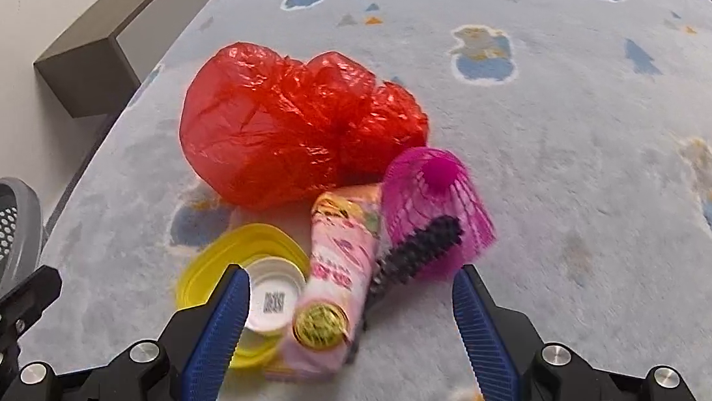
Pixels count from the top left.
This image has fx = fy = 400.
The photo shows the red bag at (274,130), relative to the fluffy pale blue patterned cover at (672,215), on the left.
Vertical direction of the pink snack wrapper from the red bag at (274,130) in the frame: down
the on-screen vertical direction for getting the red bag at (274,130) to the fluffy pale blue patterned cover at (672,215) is down
